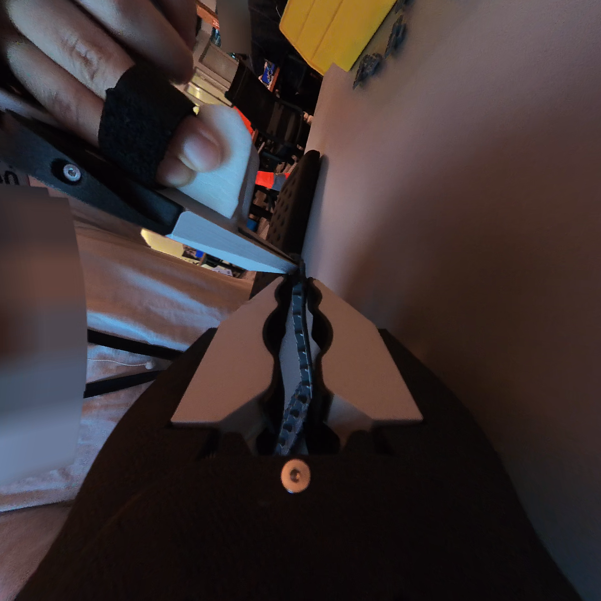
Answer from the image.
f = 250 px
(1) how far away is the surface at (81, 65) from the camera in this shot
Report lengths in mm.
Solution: I'd say 87mm.
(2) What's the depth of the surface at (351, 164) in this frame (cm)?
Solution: Roughly 24.6cm.
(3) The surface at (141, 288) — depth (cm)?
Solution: Looks like 31.9cm.
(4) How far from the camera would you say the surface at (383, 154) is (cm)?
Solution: That's 19.9cm.
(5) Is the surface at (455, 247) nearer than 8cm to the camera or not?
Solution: No
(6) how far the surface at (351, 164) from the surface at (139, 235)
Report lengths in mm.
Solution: Around 301mm.
